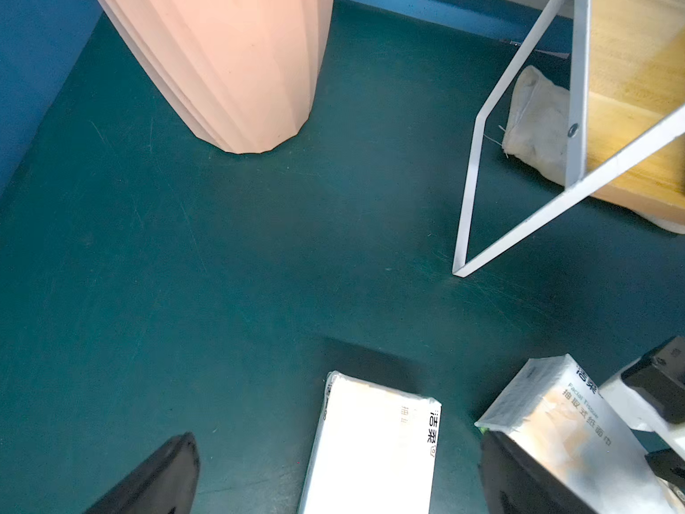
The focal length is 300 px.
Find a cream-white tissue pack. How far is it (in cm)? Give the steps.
Position in the image: (370, 472)
Edge pixels: (314, 441), (433, 467)
Size in pixels = sqrt((433 - 314)^2 + (467 - 441)^2) = 122 px
Actual size: about 8.8 cm
Distance from the camera = focal length * actual size / size in pixels = 300 * 8.8 / 122 = 21.6 cm
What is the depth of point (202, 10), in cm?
16.6
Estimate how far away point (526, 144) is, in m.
0.33
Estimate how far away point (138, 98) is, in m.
0.32
